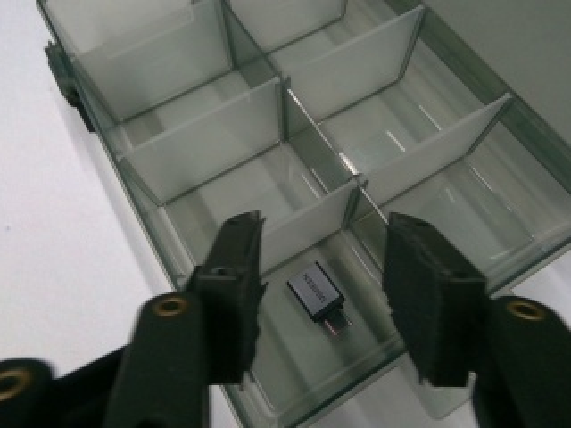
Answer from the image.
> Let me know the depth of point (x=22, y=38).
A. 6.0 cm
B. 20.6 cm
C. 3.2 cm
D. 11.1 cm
B
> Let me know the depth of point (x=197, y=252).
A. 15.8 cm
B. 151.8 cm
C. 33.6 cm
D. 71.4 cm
A
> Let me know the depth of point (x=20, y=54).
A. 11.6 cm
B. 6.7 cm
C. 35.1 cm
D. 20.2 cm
D
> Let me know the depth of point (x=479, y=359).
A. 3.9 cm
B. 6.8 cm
B
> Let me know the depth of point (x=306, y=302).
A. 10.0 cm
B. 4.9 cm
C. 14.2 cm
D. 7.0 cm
C
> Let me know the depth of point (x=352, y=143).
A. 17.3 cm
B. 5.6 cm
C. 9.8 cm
A
